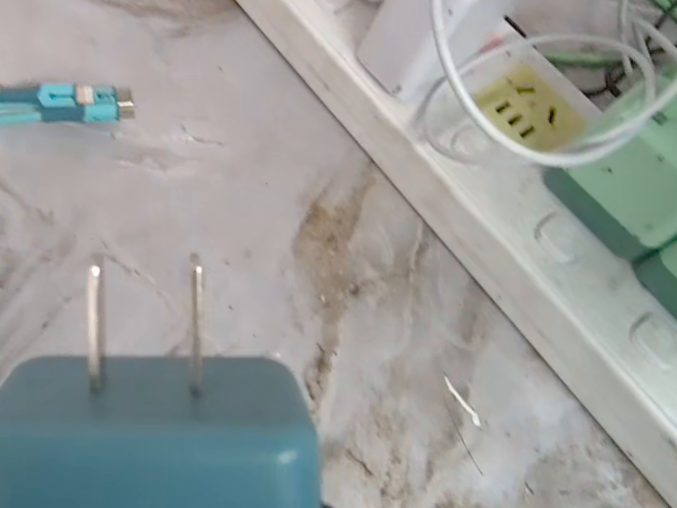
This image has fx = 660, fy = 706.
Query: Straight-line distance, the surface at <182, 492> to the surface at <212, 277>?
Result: ~17.9 centimetres
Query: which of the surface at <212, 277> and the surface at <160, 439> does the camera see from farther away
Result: the surface at <212, 277>
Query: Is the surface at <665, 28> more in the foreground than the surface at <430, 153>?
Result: no
